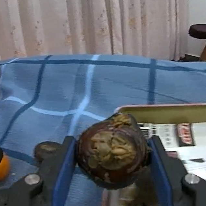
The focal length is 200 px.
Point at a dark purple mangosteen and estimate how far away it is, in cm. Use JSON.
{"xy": [112, 155], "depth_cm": 9.8}
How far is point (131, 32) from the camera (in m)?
1.66
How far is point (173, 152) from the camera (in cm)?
22.1
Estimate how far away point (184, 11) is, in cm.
219.8
